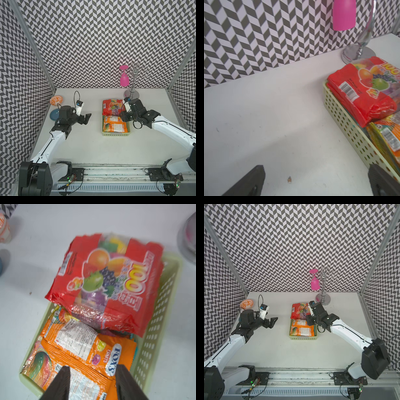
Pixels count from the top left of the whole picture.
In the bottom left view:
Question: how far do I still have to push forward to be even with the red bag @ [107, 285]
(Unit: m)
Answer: 0.103 meters

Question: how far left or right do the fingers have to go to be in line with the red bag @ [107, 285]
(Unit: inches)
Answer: right 1.1 inches

